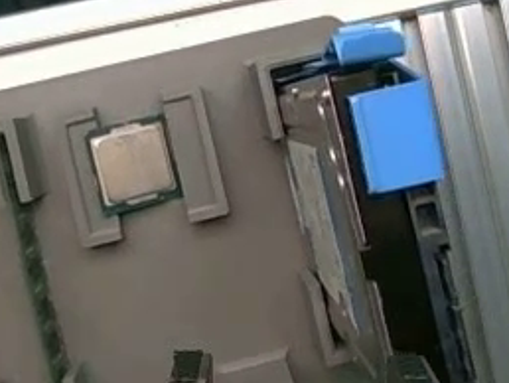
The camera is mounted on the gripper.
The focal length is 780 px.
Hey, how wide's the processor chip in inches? Approximately 1.3 inches
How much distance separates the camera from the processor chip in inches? Approximately 13.4 inches
